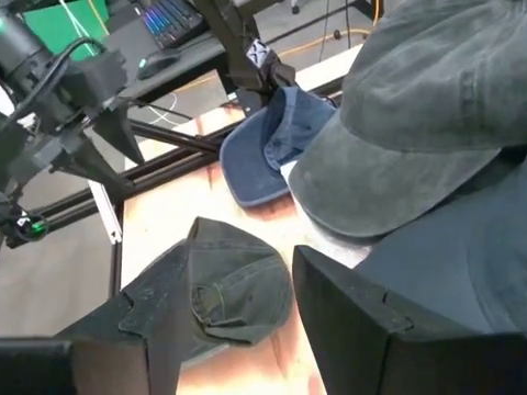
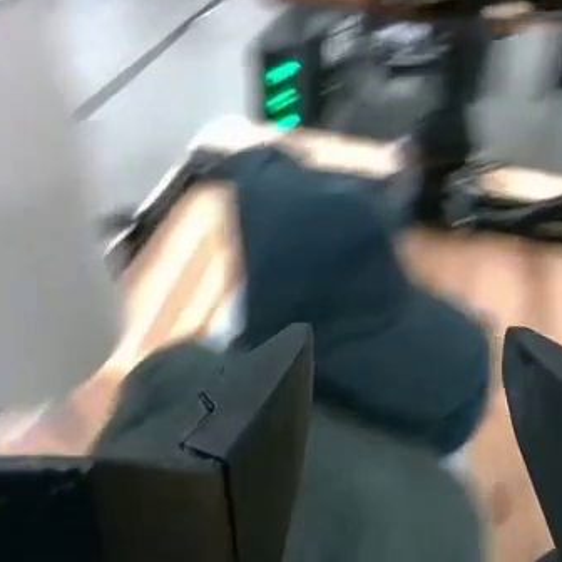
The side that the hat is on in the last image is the right.
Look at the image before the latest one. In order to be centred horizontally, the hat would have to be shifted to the left.
